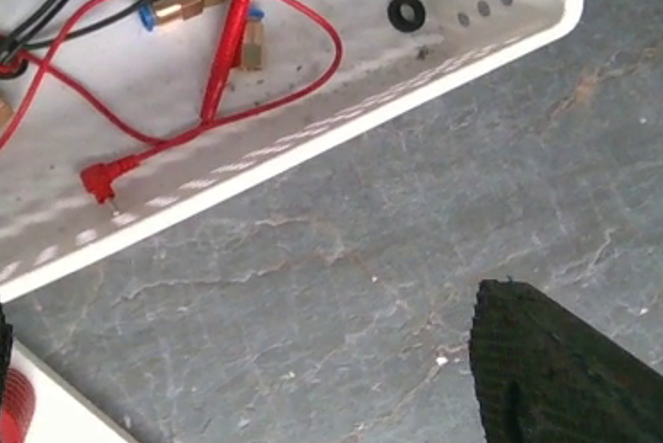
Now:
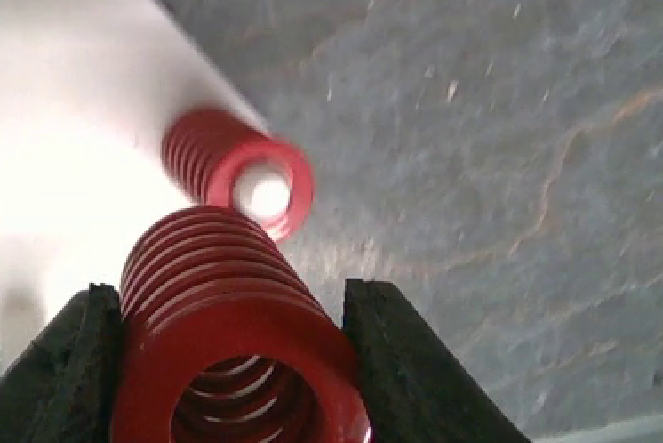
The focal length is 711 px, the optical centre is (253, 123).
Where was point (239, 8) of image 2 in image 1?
out of view
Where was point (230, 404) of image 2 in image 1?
moved
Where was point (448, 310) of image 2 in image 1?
out of view
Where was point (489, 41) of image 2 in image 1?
[474, 436]
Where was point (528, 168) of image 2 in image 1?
out of view
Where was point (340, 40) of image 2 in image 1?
out of view
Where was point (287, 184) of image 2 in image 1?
out of view
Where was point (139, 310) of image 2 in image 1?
on the gripper
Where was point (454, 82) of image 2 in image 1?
out of view
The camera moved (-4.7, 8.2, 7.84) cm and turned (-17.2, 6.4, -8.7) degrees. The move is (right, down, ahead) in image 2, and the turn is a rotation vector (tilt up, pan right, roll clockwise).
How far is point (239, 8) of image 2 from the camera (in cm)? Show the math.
Same point in image 1: out of view, so can't triangulate
Estimated depth ≈ 24.6 cm
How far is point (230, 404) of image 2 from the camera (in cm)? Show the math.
Same point in image 1: it moved, so can't triangulate
Estimated depth ≈ 9.8 cm
